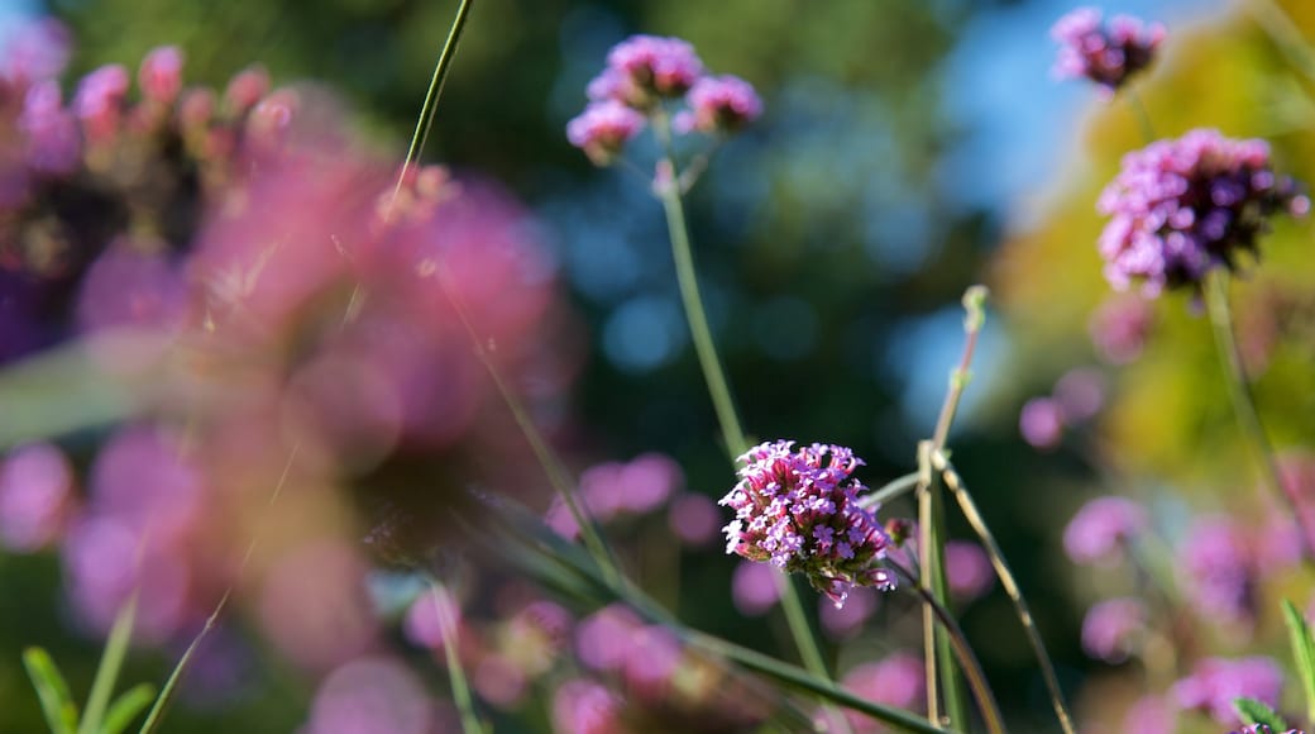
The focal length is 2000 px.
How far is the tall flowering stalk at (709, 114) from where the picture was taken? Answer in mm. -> 468 mm
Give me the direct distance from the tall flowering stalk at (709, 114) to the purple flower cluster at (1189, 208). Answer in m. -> 0.126 m
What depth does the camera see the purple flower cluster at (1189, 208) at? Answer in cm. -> 38.5 cm
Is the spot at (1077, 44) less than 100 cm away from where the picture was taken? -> yes
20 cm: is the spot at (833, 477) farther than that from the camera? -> yes
